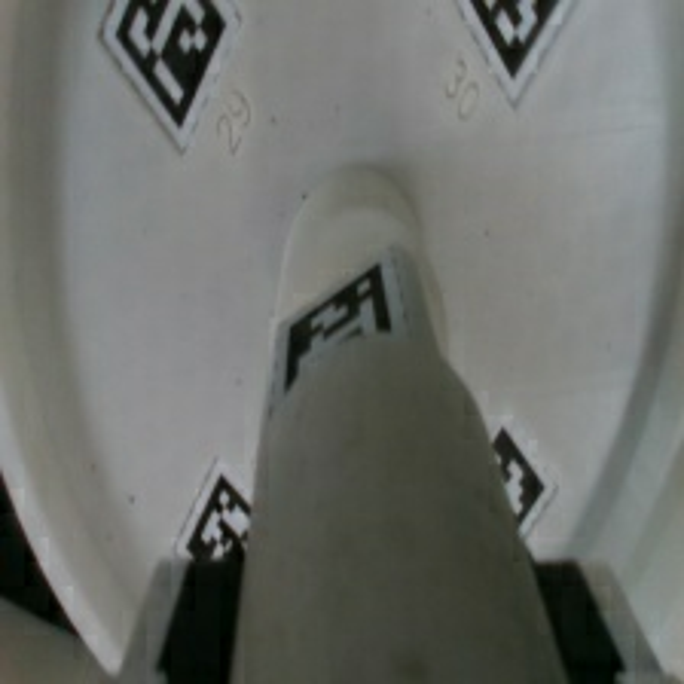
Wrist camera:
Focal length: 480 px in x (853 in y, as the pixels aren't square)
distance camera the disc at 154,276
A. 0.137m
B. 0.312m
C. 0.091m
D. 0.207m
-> A
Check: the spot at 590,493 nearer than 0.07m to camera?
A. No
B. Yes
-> A
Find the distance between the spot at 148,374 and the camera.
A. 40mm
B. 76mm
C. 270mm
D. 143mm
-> D
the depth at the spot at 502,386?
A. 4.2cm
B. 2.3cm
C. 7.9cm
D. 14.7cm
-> D
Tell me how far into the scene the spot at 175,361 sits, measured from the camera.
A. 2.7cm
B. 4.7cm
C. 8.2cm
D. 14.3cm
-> D
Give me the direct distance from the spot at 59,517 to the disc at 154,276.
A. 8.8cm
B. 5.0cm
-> B
